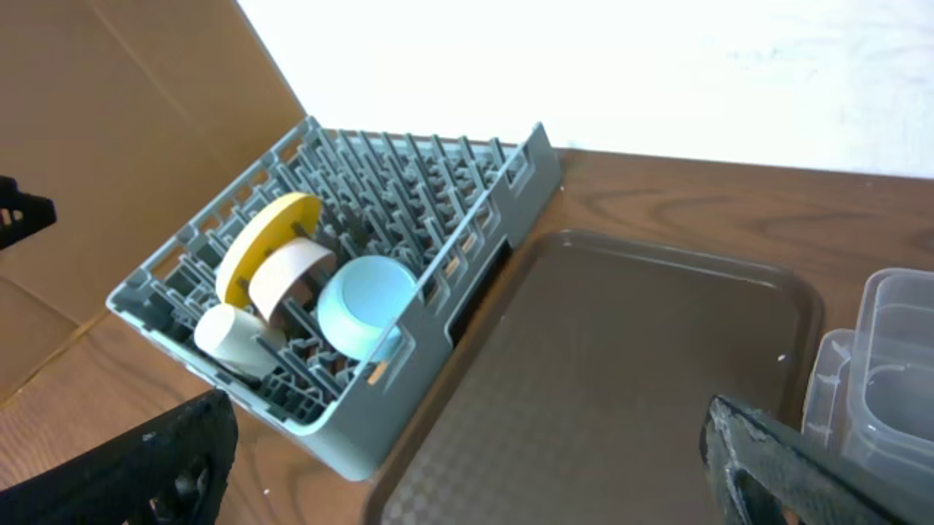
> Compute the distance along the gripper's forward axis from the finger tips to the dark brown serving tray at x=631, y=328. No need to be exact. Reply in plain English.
The dark brown serving tray: 34 centimetres.
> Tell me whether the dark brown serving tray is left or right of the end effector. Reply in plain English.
Right.
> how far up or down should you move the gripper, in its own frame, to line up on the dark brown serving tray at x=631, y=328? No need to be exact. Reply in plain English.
Move 19 centimetres down.
